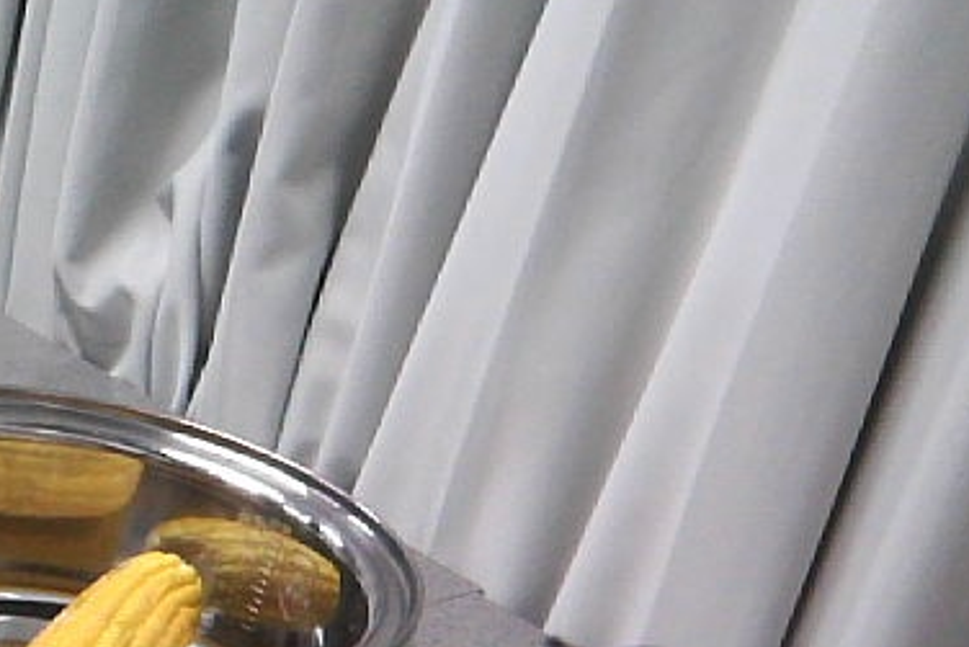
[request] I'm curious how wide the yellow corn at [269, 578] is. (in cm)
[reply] 4.1 centimeters
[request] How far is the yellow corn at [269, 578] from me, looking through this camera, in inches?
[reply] 21.3 inches
